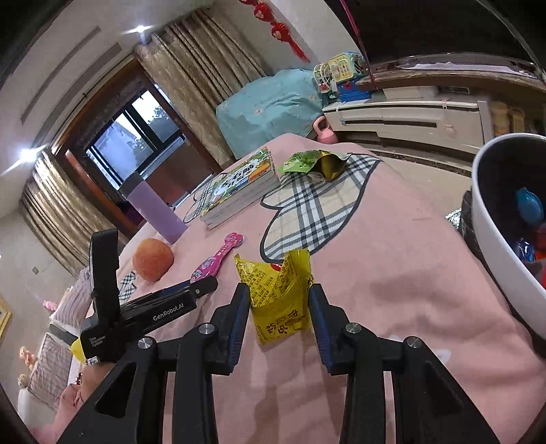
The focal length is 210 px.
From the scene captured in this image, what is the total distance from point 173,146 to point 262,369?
157.10 inches

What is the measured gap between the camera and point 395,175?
202 mm

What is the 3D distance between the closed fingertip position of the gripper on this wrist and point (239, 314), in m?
0.042

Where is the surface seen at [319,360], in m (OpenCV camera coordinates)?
(0.028, 0.084, 0.121)

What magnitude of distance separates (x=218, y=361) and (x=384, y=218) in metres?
0.169

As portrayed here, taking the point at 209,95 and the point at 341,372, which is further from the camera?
the point at 209,95

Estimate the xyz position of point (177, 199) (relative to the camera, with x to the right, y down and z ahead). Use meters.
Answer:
(-1.862, -0.651, 3.557)

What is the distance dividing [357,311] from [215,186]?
0.433 metres

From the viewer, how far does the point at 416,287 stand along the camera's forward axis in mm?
113

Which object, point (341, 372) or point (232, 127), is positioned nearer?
point (341, 372)

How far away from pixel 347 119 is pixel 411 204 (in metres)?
1.359

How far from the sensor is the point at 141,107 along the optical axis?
259.2cm

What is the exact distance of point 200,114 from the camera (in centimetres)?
192.2

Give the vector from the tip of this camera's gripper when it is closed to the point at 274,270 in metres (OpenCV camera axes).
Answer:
(-0.003, -0.013, 0.007)

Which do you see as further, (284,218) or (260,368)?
(284,218)

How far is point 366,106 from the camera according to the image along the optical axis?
990 mm

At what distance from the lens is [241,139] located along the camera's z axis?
5.980ft

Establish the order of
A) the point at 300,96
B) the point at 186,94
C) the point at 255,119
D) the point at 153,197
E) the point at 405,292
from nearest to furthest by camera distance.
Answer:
the point at 405,292
the point at 153,197
the point at 300,96
the point at 255,119
the point at 186,94

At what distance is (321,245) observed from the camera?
0.197m

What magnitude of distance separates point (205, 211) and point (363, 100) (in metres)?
1.223

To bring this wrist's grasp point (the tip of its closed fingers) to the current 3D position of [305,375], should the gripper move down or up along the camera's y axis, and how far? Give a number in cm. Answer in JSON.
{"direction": "down", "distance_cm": 5.8}

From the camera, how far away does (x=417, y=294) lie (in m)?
0.110

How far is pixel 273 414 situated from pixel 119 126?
4321mm

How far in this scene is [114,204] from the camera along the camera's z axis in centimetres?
203.6

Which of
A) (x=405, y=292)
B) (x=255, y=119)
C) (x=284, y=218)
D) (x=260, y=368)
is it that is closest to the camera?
(x=405, y=292)

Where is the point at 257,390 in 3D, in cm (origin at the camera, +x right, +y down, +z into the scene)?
(-1.5, 11.5, 12.5)

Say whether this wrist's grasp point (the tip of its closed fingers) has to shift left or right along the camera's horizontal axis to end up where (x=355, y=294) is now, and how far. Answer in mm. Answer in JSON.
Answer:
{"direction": "right", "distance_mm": 56}
